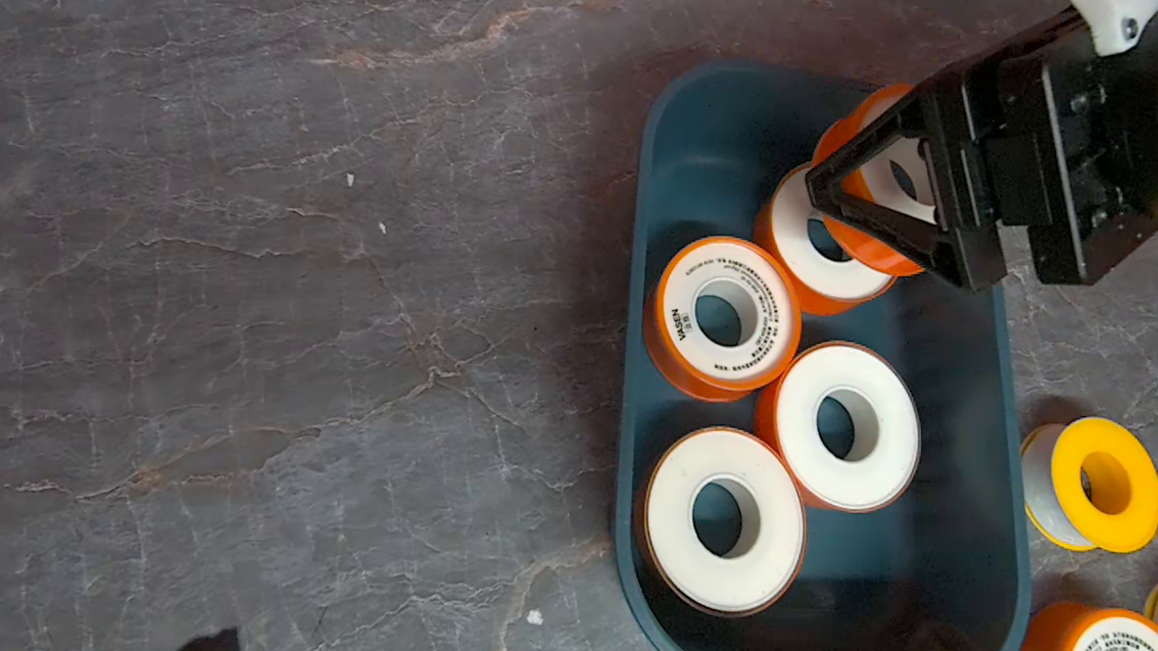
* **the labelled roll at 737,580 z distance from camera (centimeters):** 28.4
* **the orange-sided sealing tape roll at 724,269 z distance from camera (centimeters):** 33.0
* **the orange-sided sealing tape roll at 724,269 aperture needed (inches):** 3.0
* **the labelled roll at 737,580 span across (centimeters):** 6.9
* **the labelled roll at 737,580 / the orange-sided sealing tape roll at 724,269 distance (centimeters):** 12.9
